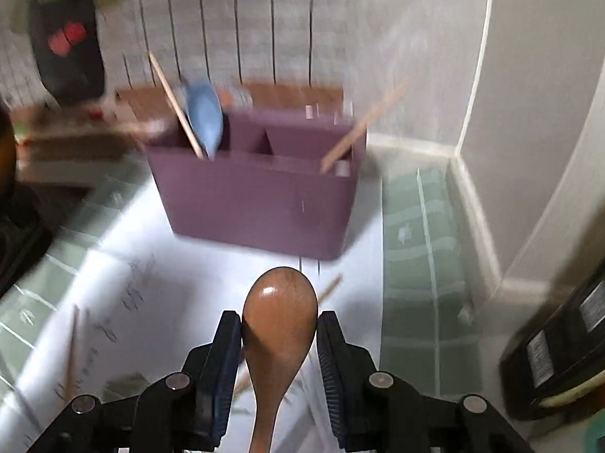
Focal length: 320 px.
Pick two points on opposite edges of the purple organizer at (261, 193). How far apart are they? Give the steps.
Real size ≈ 13.1 cm
Edges: (239, 244), (261, 110)
Size in the image = √((261 - 239)² + (244 - 110)²) = 136 px
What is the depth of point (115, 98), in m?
0.381
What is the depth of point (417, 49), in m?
0.267
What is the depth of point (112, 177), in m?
0.386
